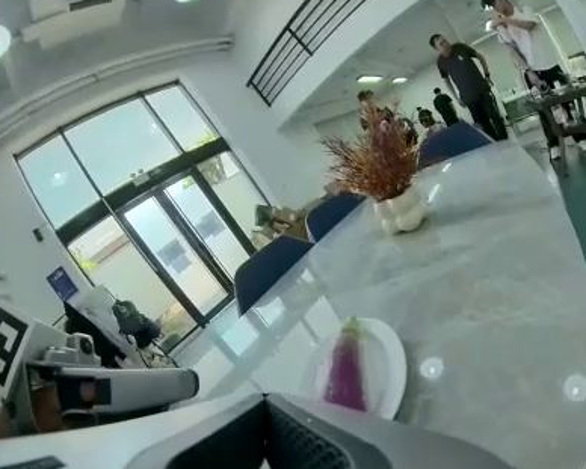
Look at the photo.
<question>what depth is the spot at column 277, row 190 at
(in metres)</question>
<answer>4.66</answer>
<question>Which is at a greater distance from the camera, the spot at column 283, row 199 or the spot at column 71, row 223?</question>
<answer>spot at column 283, row 199</answer>
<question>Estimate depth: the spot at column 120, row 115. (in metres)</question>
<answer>3.53</answer>
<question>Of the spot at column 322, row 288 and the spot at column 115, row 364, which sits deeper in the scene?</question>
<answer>spot at column 115, row 364</answer>
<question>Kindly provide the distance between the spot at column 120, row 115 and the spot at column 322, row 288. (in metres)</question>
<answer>5.08</answer>
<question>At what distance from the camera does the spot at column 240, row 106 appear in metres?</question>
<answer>4.70</answer>
